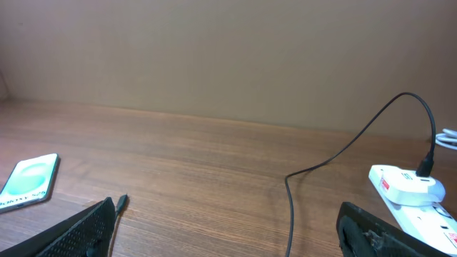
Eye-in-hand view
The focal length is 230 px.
**Question:** If you want to line up with the phone, is it a left or a right move? Tell me briefly.
**Answer:** The phone is positioned to the gripper's left.

**Question:** Tell me whether the white adapter seen at (411, 193) is left or right of the end effector. Tell me briefly.
**Answer:** In this image, the white adapter seen at (411, 193) sits on the gripper's right.

